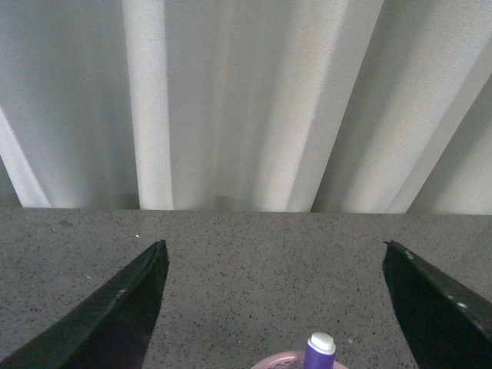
Measured left/right from the fingertips, the purple pen sits 1.1 inches to the right.
Looking down the gripper's axis, the fingertips are behind the purple pen by 0.6 inches.
In image space, the end effector points at the purple pen after moving down.
